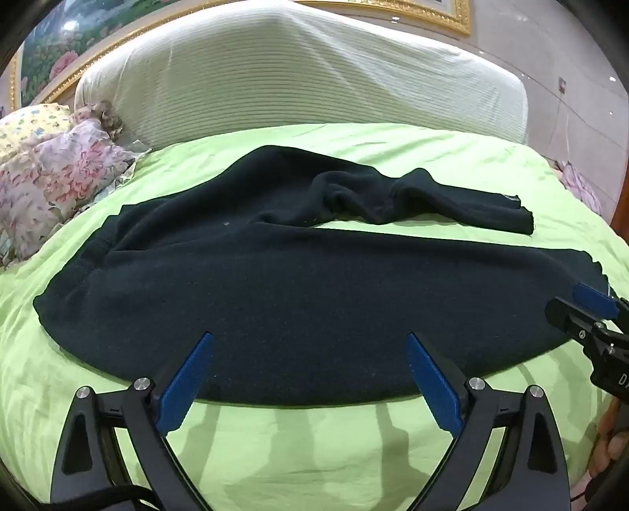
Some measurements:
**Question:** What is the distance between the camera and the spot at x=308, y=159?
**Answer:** It's 277 millimetres away.

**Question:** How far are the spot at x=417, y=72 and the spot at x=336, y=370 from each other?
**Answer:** About 700 millimetres.

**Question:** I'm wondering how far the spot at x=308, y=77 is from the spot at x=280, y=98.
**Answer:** The distance is about 85 millimetres.

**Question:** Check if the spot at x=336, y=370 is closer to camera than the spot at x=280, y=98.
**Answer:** yes

